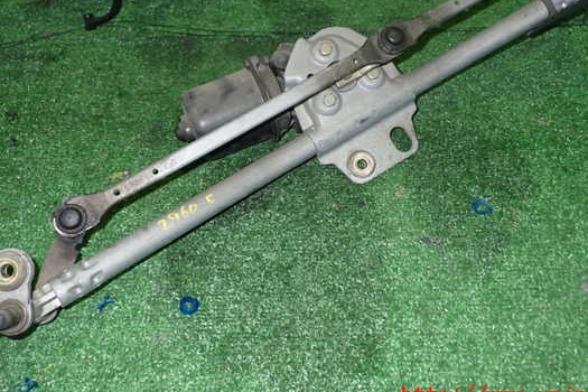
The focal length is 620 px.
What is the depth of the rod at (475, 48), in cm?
62.4
